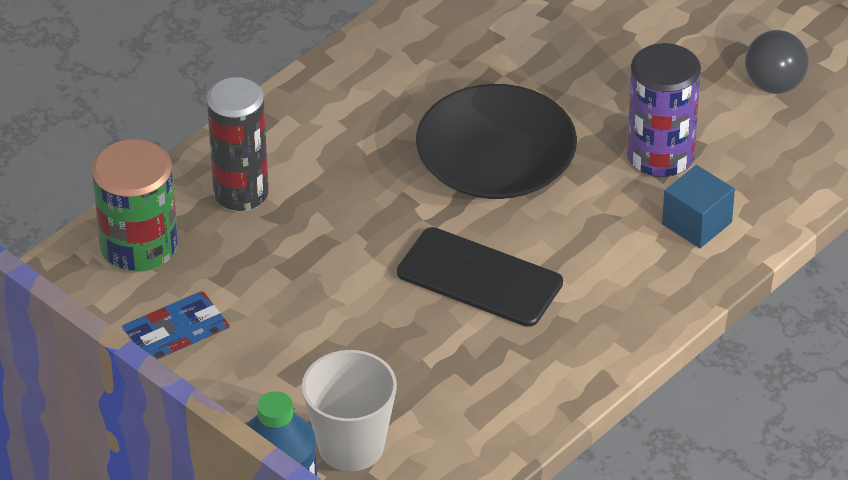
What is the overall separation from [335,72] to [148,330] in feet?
1.263

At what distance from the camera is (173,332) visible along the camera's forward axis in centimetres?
326.4

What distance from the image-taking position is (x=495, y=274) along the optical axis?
3303mm

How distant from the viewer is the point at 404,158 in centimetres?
342.2

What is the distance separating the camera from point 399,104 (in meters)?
3.474

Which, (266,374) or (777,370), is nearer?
(266,374)

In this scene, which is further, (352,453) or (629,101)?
(629,101)

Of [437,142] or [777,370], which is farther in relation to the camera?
[777,370]

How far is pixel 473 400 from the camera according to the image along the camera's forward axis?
3205 millimetres

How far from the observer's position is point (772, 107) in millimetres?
3468

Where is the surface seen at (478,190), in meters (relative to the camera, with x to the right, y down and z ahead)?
(0.052, -0.047, 3.381)

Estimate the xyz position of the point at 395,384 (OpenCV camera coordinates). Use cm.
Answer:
(-2.5, 12.7, 310.8)

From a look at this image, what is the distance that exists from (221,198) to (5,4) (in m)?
1.668

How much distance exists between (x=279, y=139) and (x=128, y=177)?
0.770 feet

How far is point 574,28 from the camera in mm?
3549

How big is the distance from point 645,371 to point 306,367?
12.22 inches

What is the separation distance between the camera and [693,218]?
331.5 cm
